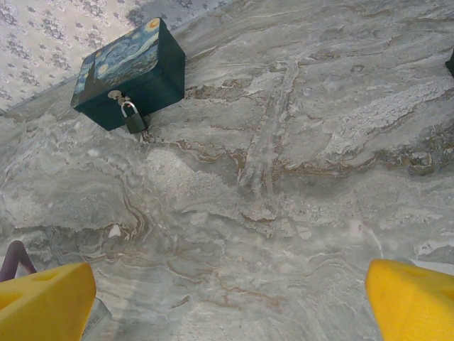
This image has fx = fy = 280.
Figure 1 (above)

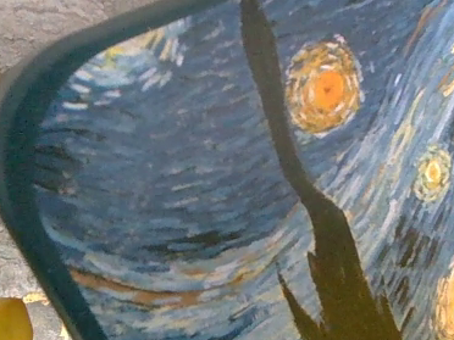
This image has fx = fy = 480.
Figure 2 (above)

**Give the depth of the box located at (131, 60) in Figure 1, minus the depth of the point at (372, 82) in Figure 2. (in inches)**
14

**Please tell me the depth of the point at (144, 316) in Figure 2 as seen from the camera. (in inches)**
2

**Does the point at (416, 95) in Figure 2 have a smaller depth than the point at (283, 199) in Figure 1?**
Yes.

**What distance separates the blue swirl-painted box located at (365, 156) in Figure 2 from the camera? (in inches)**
3

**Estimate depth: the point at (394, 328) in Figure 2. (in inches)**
3

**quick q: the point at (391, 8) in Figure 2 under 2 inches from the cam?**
No.

